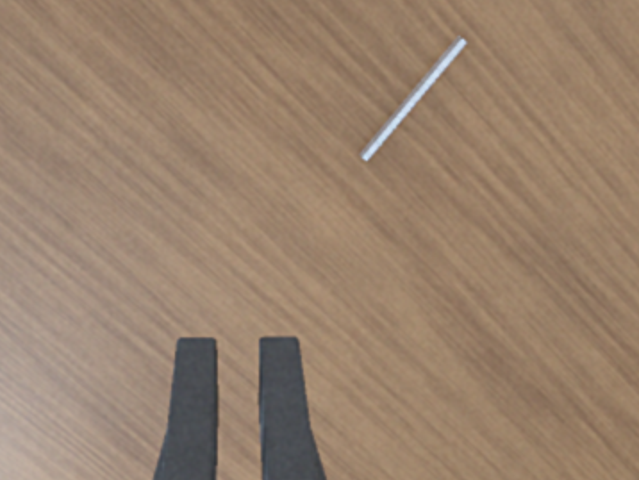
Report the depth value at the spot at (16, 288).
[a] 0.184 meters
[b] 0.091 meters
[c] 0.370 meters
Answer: [c]
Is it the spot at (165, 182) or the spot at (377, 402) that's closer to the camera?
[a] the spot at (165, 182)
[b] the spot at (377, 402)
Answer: [a]
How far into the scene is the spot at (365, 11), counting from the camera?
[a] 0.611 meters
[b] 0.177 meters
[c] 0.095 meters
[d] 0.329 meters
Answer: [d]
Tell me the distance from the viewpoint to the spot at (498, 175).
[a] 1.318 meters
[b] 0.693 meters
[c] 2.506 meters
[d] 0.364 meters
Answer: [d]
